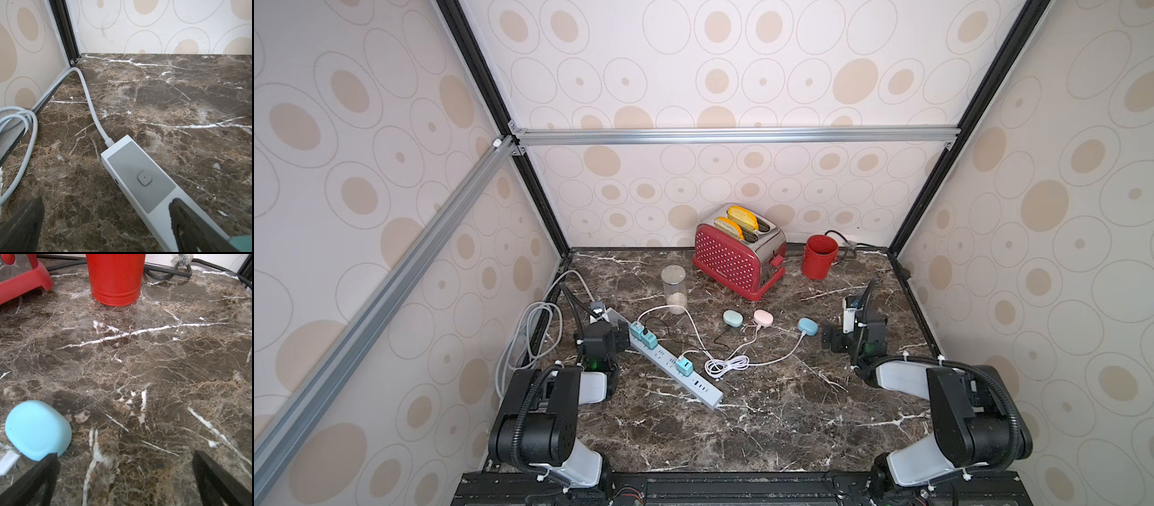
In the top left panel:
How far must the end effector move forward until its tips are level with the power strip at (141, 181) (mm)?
About 41 mm.

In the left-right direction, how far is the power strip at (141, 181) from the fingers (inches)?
1.4 in right.

